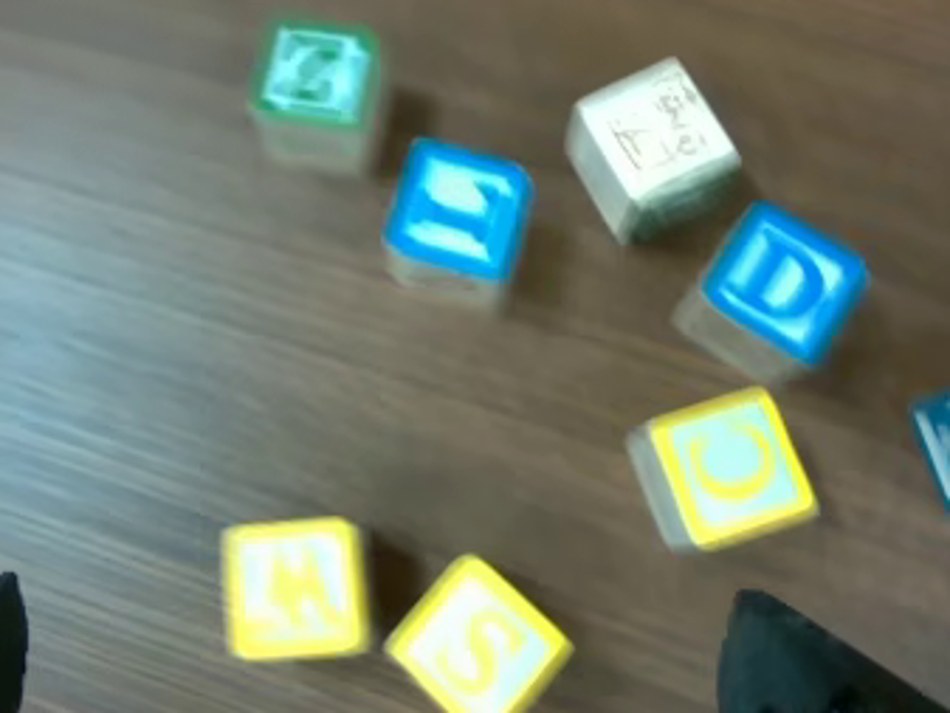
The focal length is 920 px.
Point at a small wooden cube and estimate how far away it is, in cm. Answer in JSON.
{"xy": [297, 581], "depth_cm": 21.0}
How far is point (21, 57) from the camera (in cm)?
29.1
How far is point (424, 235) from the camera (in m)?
0.228
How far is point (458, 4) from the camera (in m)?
0.283
